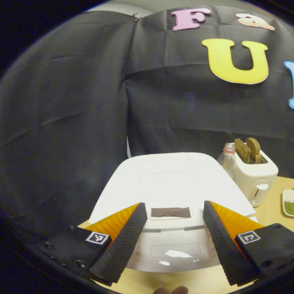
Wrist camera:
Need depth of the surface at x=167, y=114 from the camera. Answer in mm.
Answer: Its depth is about 617 mm.
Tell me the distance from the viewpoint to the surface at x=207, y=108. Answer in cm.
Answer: 48.9 cm.
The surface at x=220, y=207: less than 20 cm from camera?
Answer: Yes
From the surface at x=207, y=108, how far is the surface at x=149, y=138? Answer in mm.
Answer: Around 369 mm, point to point.
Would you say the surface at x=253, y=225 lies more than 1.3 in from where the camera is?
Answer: Yes
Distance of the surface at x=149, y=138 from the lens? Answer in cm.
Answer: I'd say 73.6 cm.
